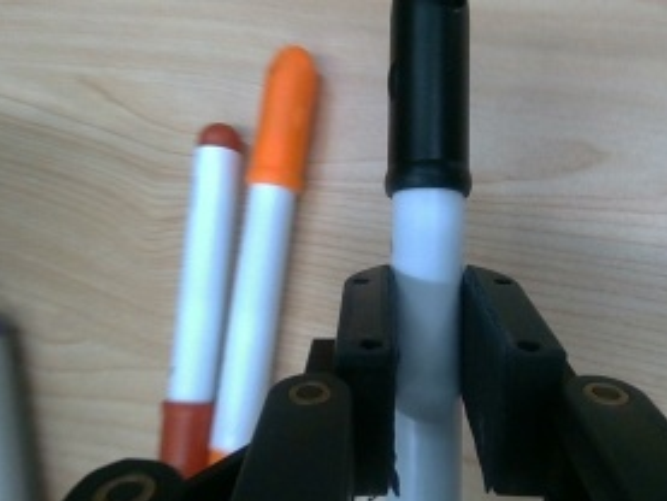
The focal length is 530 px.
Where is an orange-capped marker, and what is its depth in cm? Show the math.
Position in the image: (292, 80)
Edge pixels: (239, 251), (284, 258)
Size in pixels = √((284 − 239)² + (258 − 251)²) = 46 px
Real size ≈ 1.4 cm
Depth = focal length × real size / size in pixels = 530 × 1.4 / 46 = 16.1 cm
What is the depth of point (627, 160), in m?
0.152
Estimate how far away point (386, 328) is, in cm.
8.2
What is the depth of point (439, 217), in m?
0.097
